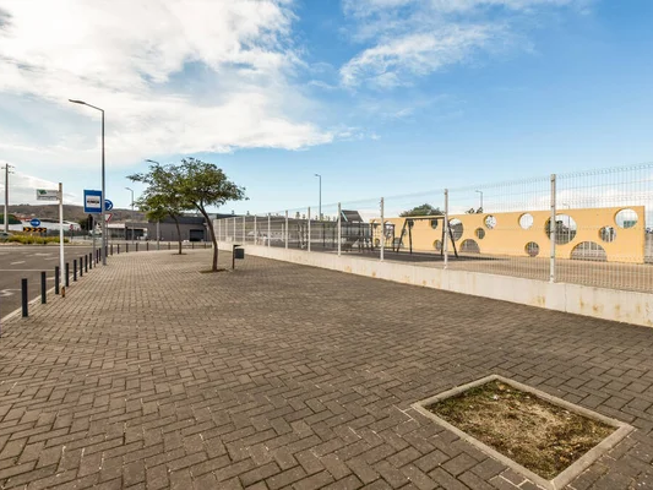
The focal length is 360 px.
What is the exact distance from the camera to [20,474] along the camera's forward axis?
2.60m

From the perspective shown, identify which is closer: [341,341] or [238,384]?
[238,384]

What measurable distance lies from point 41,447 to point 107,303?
6645mm

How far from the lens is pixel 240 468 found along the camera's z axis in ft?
8.51

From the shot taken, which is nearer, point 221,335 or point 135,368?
point 135,368

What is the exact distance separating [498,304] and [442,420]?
231 inches

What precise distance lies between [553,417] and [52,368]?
5689 millimetres

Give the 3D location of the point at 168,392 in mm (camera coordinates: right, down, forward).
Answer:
(-1668, 1568, 3873)

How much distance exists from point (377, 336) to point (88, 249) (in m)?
39.3

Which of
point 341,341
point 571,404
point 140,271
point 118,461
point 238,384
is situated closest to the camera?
point 118,461

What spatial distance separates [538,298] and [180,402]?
742 centimetres

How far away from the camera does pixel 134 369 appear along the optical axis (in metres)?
4.57

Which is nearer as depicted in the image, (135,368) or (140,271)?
(135,368)

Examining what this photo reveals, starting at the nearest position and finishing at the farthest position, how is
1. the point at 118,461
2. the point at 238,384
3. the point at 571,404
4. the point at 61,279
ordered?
the point at 118,461, the point at 571,404, the point at 238,384, the point at 61,279

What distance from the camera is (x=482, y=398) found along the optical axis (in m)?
3.55

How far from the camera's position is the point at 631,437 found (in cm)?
280

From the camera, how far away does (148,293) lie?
10227mm

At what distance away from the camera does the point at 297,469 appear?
256cm

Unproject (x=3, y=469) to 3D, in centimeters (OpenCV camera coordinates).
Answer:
(-231, 161, 266)

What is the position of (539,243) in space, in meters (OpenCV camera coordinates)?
(12.31, -0.09, 20.13)

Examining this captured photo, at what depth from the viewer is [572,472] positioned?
240 cm

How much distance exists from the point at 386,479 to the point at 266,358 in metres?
2.72

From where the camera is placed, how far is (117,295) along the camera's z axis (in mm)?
9833
